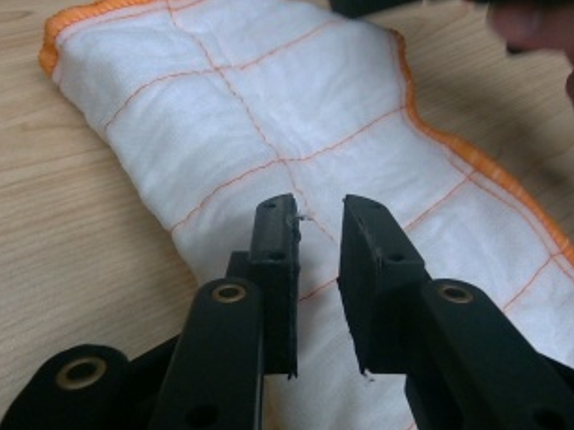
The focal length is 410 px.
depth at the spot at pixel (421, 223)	6.4 in
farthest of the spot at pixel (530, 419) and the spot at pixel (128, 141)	The spot at pixel (128, 141)
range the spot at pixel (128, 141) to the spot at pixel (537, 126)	8.4 in
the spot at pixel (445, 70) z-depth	9.0 in
